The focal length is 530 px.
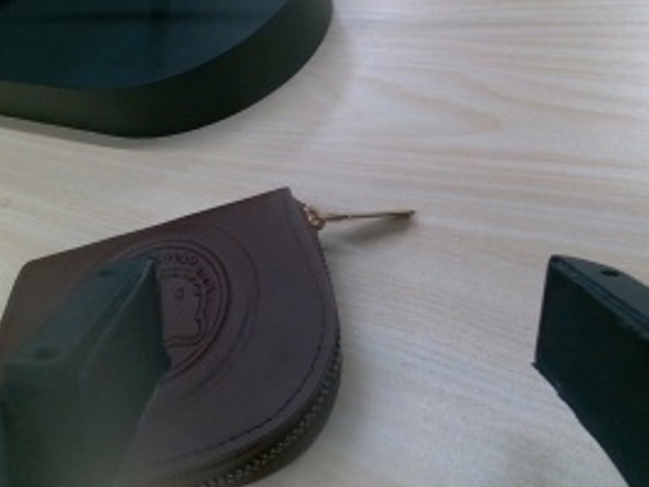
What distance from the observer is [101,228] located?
0.718 feet

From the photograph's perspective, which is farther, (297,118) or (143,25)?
(143,25)

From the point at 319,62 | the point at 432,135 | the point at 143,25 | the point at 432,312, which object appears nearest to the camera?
the point at 432,312

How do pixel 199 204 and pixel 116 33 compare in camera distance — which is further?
pixel 116 33

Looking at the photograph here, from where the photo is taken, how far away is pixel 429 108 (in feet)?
0.705

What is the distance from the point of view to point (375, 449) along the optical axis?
0.144 m

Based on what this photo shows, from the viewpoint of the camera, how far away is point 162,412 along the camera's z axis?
0.135m

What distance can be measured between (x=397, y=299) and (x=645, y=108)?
11.2 centimetres

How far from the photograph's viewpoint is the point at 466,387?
0.485 feet

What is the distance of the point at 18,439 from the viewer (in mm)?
64

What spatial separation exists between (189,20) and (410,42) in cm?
13.1

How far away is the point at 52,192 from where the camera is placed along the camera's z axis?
0.792ft

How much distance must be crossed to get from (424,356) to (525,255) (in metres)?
0.045

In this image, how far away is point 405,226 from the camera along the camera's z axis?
184 millimetres

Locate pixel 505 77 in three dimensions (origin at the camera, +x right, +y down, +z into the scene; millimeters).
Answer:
(72, -66, 216)

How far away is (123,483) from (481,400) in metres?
0.095

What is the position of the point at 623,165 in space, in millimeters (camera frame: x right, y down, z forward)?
(98, -26, 178)

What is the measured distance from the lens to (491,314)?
159 millimetres

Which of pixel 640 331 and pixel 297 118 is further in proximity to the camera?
pixel 297 118

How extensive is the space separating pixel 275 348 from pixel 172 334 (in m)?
0.031

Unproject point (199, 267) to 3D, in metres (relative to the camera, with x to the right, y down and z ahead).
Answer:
(-0.038, 0.007, 0.160)

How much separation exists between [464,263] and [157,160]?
0.143 meters

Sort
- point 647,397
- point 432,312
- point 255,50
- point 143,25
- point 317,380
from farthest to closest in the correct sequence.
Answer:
point 143,25 > point 255,50 > point 432,312 > point 317,380 > point 647,397
